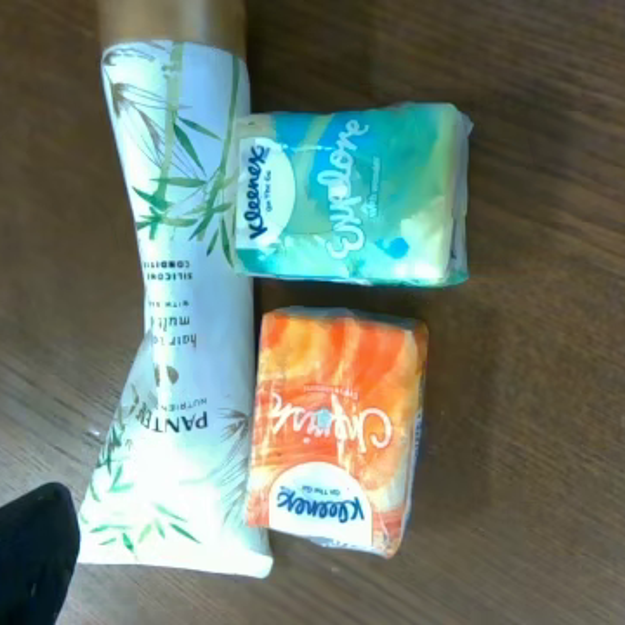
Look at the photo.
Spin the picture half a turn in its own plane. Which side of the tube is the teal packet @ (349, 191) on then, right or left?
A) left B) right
A
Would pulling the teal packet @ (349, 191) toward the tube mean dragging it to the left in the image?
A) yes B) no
A
